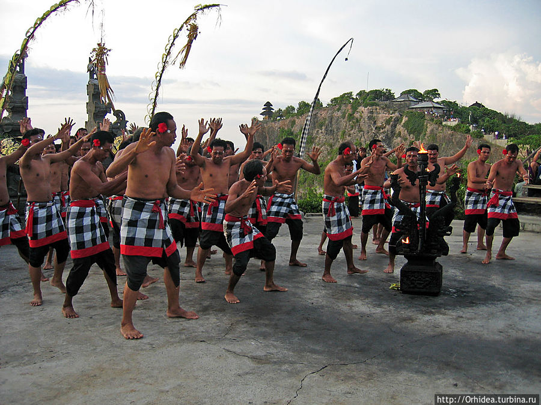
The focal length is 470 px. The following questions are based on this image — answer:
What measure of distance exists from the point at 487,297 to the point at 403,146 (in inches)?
112

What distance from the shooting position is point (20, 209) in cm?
916

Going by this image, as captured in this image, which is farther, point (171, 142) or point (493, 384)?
point (171, 142)

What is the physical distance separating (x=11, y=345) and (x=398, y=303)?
370 centimetres

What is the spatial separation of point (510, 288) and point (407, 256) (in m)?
1.33

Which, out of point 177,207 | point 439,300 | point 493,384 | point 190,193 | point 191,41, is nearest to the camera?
point 493,384

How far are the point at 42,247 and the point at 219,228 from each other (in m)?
2.03

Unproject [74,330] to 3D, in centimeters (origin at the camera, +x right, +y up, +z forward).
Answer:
(-176, -115, 419)

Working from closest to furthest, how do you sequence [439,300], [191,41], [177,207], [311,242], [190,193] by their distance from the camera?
1. [190,193]
2. [439,300]
3. [177,207]
4. [311,242]
5. [191,41]

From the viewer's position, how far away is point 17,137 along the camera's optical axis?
9711 millimetres

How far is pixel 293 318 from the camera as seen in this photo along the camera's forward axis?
4559 millimetres

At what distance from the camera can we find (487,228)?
7.19 meters

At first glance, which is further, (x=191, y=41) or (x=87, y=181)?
(x=191, y=41)

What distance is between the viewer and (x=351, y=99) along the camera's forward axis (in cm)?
7412

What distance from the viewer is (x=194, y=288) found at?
221 inches

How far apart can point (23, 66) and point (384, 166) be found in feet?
26.9

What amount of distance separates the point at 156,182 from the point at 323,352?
207cm

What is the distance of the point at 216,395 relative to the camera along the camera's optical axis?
3.01 metres

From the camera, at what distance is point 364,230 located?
720 cm

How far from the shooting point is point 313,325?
14.3ft

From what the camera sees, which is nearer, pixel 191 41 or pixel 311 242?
pixel 311 242

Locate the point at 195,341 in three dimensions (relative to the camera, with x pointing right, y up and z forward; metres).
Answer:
(-0.63, -1.17, 3.94)

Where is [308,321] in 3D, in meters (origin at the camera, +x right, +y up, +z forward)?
(0.36, -1.14, 4.47)
